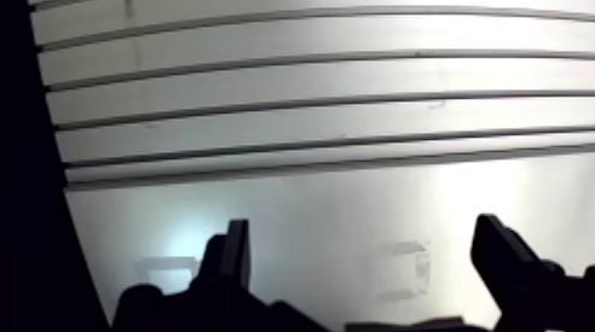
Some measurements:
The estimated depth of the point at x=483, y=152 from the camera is 0.550 meters.
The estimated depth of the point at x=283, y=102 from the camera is 0.517 meters.
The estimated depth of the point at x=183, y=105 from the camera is 0.509 meters.
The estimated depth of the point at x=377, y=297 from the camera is 0.624 meters.
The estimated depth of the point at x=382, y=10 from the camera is 0.483 meters.
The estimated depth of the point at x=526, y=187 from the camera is 0.565 meters.
